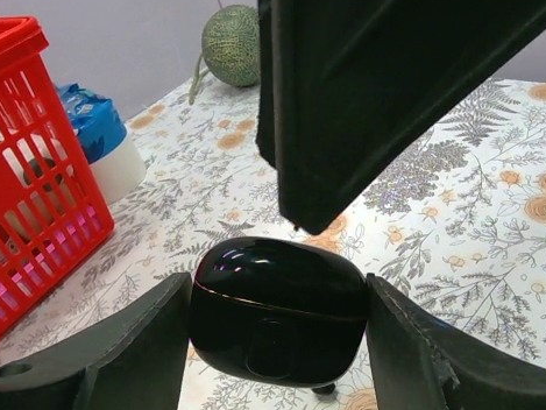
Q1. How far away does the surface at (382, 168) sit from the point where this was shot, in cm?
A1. 10.7 cm

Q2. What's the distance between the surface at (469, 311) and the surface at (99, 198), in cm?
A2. 39.8 cm

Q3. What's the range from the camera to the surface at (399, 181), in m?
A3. 0.500 m

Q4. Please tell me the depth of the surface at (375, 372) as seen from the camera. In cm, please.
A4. 12.6 cm

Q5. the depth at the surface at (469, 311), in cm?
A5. 35.8 cm

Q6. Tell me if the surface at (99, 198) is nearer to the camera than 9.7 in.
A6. Nope

